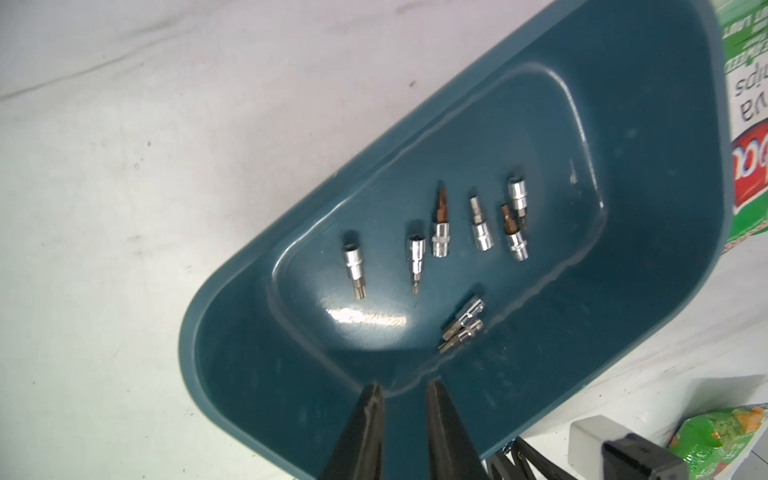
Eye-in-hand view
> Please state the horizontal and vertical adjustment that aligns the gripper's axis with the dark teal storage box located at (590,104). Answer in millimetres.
Move 116 mm to the right and 83 mm up.
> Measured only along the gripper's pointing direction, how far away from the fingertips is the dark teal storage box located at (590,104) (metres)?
Close to 0.109 m.
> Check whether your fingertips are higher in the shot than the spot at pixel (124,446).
Yes.
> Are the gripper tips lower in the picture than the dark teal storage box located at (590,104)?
Yes.
